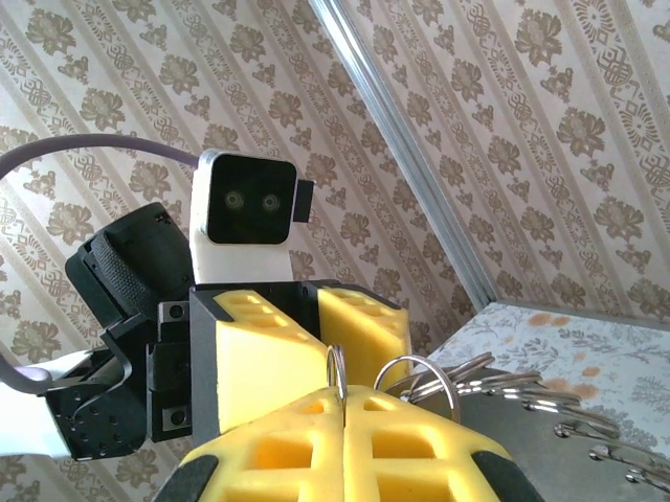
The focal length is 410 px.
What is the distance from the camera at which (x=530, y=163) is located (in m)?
0.641

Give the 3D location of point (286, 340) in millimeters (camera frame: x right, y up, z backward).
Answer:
(-15, -27, -122)

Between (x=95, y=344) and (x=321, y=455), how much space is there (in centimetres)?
73.9

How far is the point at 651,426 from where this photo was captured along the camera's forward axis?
0.449m

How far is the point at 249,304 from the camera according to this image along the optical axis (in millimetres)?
156

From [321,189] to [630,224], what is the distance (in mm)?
511

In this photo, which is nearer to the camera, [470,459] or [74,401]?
[470,459]

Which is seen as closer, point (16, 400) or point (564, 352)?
point (16, 400)

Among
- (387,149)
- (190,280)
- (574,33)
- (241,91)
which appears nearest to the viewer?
(190,280)

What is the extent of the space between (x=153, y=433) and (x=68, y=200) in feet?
2.058

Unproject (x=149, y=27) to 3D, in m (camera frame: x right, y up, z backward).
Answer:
(-0.326, 0.386, -0.699)

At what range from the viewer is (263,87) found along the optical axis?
2.529 feet

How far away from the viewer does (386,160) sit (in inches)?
33.88

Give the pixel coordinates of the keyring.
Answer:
(337,368)

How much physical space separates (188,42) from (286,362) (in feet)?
2.515

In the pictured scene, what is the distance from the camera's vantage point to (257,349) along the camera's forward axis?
0.123 meters

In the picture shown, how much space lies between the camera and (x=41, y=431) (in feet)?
0.854

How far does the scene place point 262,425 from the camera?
0.239 ft
